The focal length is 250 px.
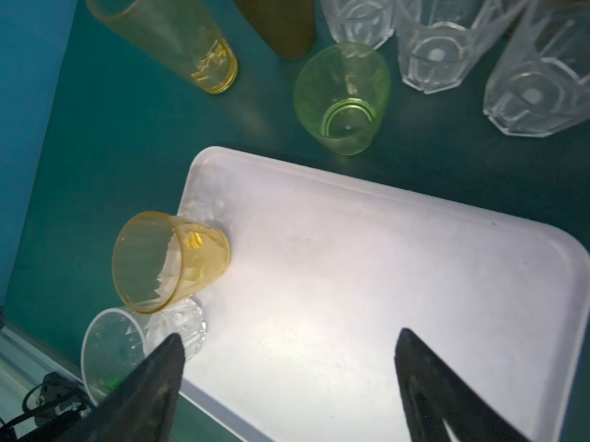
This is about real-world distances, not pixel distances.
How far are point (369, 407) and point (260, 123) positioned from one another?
0.296 meters

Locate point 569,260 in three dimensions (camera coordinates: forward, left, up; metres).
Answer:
(0.202, -0.210, -0.028)

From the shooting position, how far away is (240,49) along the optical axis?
0.306 m

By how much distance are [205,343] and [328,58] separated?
0.308m

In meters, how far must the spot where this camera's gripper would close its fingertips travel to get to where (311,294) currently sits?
0.169

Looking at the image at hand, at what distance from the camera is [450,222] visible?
228 millimetres

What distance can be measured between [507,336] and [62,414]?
513mm

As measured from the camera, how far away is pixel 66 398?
340 mm

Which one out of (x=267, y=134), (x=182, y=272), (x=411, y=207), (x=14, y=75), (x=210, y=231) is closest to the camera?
(x=182, y=272)

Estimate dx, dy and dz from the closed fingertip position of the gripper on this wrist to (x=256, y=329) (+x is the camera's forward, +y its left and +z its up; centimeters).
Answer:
(18.2, 3.7, -6.7)

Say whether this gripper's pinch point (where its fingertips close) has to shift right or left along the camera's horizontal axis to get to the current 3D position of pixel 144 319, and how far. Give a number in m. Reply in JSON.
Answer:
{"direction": "left", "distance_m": 0.131}

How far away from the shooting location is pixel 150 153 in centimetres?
34.3

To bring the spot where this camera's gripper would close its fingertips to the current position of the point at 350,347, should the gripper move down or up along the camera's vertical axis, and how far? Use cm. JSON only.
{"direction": "down", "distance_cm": 6.9}

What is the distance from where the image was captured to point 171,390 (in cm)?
8.8

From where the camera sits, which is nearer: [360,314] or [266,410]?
[360,314]

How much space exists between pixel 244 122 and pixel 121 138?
0.215 meters

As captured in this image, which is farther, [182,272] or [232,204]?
[232,204]

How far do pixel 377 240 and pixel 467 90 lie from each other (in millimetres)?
155

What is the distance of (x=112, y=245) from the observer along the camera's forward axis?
1.165 ft

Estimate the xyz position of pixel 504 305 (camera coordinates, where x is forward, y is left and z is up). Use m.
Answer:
(0.216, -0.170, -0.064)

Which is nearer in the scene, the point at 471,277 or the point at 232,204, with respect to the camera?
the point at 471,277

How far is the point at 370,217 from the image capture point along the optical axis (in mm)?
249

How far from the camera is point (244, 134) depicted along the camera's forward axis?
0.977 ft

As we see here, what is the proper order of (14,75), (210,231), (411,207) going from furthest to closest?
(14,75)
(210,231)
(411,207)

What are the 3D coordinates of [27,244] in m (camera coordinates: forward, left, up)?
(0.420, 0.474, -0.039)

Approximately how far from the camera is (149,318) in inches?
8.94

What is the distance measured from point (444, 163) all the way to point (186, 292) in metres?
0.260
